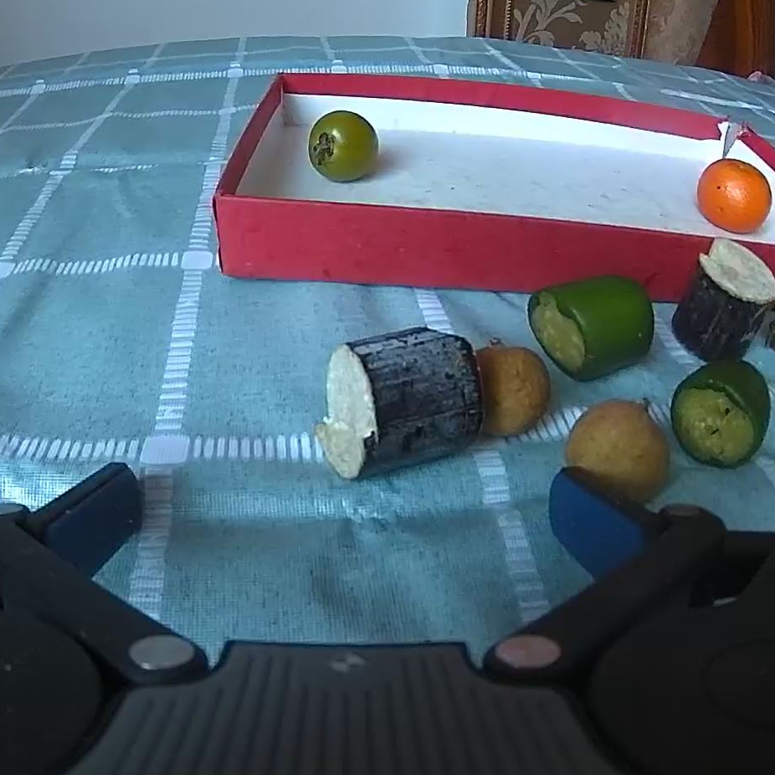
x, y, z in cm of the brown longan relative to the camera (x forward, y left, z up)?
[14.2, -6.7, -3.2]
